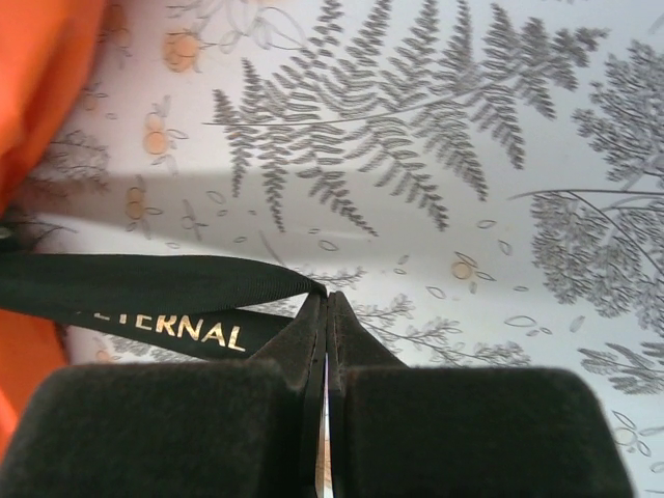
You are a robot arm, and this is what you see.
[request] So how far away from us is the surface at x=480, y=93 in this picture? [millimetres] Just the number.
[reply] 159
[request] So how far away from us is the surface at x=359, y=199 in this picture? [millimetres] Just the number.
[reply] 178
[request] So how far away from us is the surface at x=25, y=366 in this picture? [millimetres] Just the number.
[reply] 205
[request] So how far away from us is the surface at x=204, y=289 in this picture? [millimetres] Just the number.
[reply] 168
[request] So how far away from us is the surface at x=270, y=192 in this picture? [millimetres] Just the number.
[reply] 189
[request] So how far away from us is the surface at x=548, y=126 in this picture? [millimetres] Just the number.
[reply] 155
